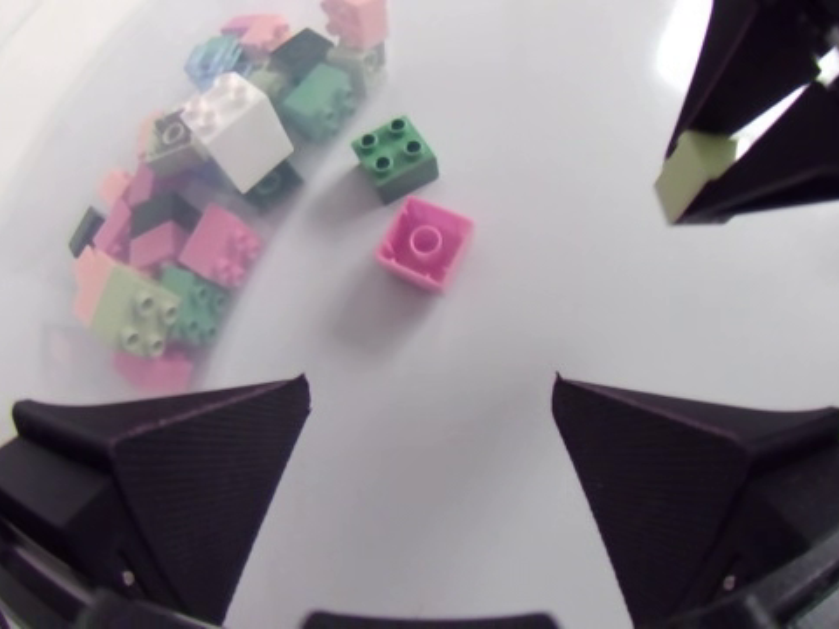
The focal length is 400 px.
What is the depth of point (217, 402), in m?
0.065
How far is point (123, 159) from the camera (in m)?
0.195
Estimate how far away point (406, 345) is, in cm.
17.3
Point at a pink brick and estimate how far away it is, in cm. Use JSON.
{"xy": [423, 245], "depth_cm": 16.8}
